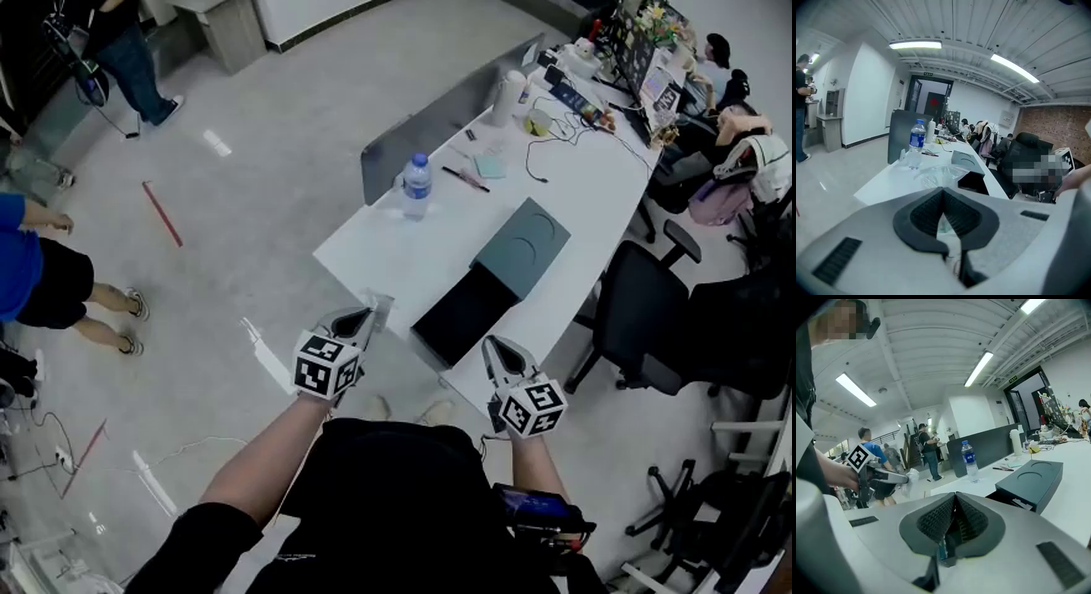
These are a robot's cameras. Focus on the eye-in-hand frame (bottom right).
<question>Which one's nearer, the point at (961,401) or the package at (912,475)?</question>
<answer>the package at (912,475)</answer>
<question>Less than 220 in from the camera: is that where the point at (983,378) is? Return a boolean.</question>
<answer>true</answer>
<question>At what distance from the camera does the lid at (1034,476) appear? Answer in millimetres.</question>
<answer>175 mm</answer>
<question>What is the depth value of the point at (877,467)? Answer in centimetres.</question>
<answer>23 cm</answer>
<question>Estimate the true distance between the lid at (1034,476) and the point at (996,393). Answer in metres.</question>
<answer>4.08 m</answer>
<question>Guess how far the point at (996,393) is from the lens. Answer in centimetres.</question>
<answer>290 cm</answer>
